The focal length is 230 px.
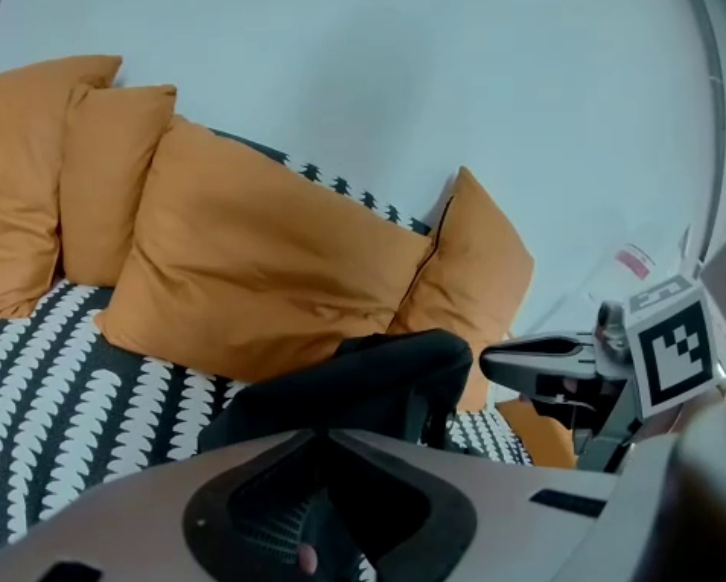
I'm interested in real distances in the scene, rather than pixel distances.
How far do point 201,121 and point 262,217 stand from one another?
0.286m

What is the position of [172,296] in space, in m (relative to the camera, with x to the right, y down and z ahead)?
(-0.244, 0.001, 0.236)

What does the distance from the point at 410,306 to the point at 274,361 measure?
299mm

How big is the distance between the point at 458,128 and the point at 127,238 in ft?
2.220

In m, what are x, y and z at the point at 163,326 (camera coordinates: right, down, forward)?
(-0.260, 0.042, 0.230)

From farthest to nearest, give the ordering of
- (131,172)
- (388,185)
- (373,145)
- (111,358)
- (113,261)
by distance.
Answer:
(388,185)
(373,145)
(113,261)
(131,172)
(111,358)

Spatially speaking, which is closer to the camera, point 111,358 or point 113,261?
point 111,358

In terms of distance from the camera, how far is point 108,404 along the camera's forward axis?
0.151 metres

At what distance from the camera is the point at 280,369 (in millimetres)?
294

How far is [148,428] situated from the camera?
166mm

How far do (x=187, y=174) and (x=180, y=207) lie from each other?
0.050 metres

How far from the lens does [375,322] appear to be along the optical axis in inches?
16.61

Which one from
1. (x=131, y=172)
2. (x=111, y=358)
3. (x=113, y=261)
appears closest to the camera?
(x=111, y=358)

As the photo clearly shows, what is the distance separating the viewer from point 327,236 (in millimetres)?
338

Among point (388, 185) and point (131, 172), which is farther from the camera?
point (388, 185)

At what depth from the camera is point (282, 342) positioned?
298 millimetres

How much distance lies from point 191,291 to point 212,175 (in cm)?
16.3

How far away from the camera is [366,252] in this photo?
378mm

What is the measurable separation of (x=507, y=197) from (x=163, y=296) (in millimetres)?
784

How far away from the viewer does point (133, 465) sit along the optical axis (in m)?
0.127

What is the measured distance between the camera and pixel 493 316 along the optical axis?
0.515m

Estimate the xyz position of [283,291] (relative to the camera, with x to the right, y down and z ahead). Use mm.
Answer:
(-115, 0, 322)
